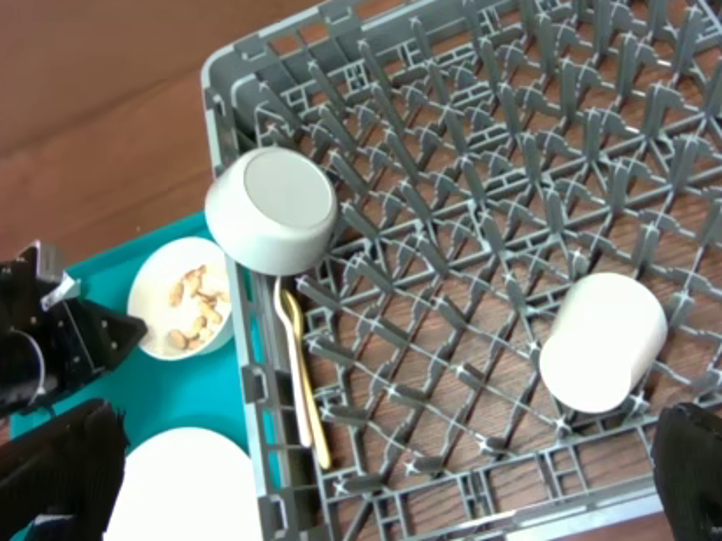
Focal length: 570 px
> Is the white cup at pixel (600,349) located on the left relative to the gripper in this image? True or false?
False
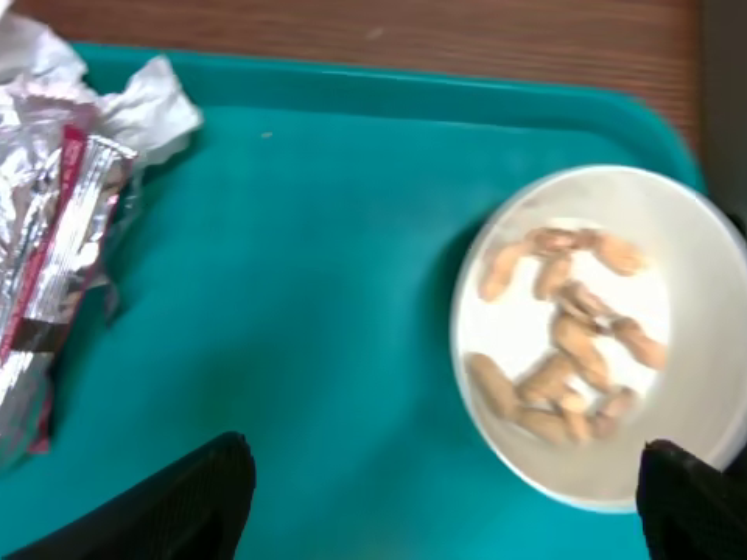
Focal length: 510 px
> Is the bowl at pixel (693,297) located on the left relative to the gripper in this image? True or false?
False
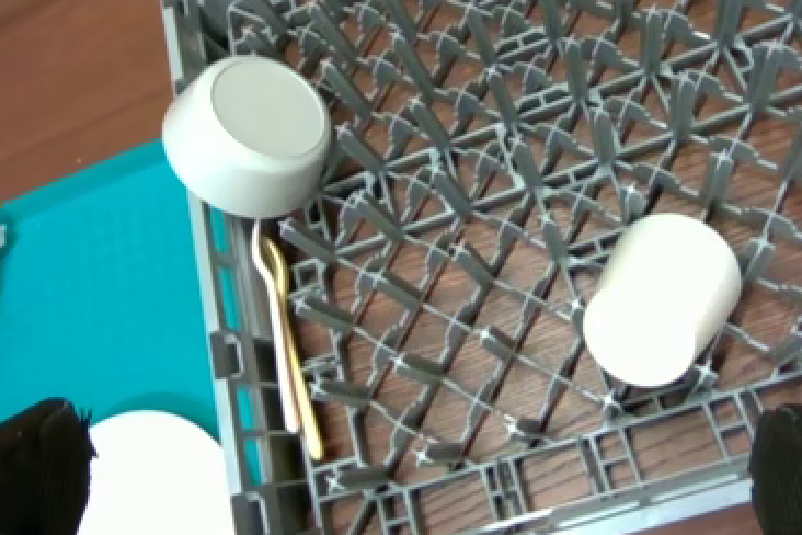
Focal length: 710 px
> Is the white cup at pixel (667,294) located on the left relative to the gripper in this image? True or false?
False
